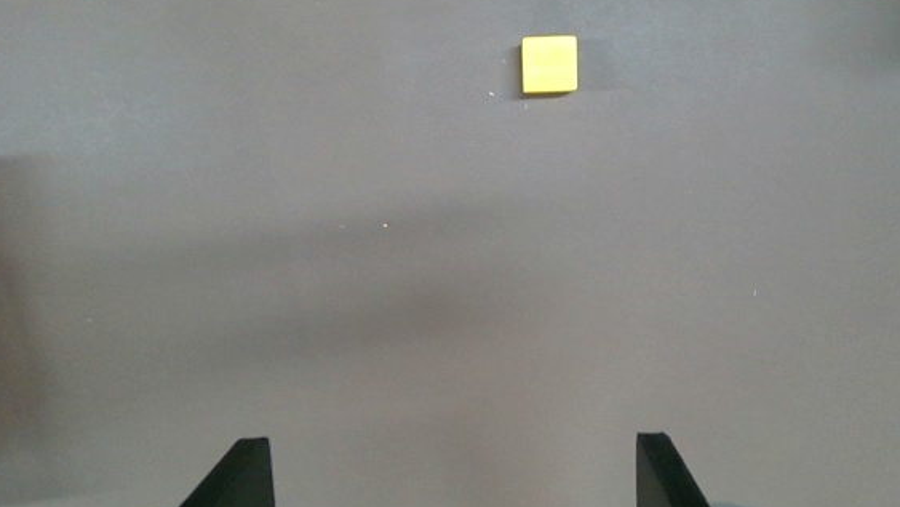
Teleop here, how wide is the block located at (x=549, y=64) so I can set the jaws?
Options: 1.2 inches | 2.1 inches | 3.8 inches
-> 2.1 inches
